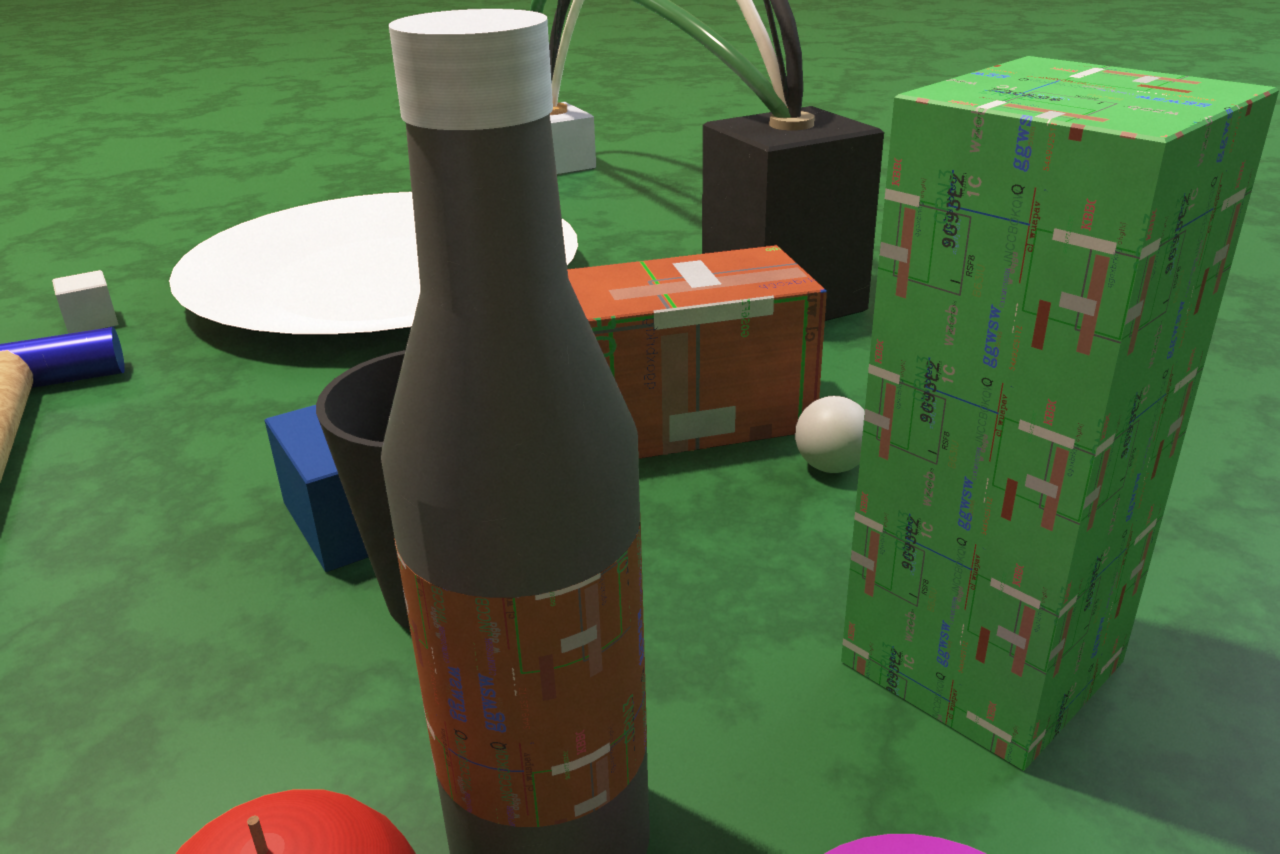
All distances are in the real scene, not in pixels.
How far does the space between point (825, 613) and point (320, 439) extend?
218mm

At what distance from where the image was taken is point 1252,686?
0.359m

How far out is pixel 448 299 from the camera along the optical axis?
0.696 ft

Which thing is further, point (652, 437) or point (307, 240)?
point (307, 240)

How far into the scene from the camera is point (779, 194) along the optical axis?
575 mm

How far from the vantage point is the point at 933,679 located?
343 mm

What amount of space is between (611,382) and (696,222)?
585 millimetres

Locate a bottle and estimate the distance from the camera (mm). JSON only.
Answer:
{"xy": [512, 467], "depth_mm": 218}

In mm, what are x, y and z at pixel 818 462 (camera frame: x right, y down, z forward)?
(81, 16, 471)

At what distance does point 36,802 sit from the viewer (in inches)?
12.94

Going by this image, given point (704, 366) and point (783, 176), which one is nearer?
point (704, 366)

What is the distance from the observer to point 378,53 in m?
1.466

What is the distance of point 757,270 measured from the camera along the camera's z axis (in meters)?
0.503

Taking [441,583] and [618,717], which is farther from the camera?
[618,717]

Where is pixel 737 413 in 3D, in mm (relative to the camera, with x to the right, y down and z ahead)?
(47, -7, 501)

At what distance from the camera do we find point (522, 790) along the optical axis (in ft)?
0.856

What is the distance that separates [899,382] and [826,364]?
10.87 inches

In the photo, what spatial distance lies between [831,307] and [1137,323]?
37.4 centimetres
